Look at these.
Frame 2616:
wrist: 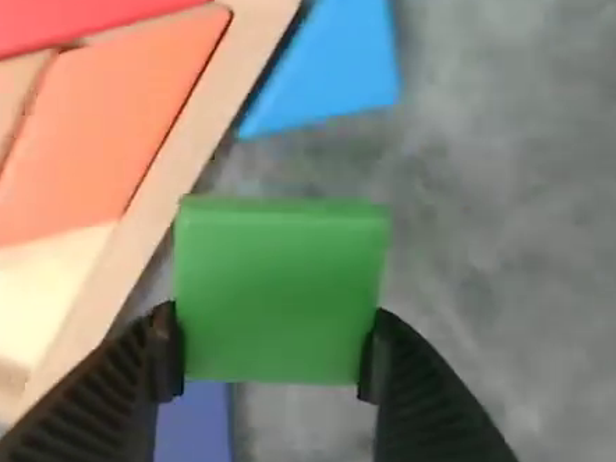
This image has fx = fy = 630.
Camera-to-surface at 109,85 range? 12.5 centimeters
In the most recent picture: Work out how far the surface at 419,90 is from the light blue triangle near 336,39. 2.5 centimeters
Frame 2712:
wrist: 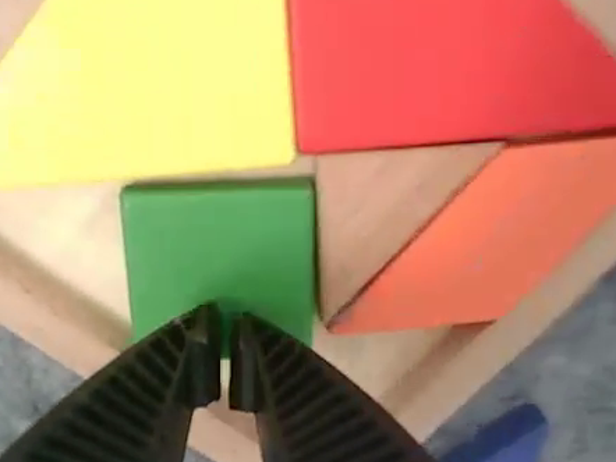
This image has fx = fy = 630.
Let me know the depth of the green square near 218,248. 12.3 centimeters
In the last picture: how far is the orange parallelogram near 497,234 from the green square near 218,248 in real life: 5.6 centimeters
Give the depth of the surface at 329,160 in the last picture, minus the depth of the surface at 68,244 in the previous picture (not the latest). -2.3 centimeters
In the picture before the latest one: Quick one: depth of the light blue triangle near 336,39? 12.9 centimeters
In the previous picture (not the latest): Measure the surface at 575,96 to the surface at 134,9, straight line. 9.9 centimeters
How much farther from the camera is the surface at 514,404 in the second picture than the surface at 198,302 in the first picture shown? 3.8 centimeters
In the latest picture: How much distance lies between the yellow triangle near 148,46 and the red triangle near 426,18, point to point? 4.9 centimeters
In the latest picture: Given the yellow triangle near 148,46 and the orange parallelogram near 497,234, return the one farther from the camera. the orange parallelogram
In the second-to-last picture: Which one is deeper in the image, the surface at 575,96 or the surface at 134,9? the surface at 575,96
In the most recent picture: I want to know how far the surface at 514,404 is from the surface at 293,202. 7.9 centimeters
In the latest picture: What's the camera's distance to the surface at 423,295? 13.3 centimeters
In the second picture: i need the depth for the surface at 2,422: 14.1 centimeters
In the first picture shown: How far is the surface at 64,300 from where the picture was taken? 14.8 centimeters
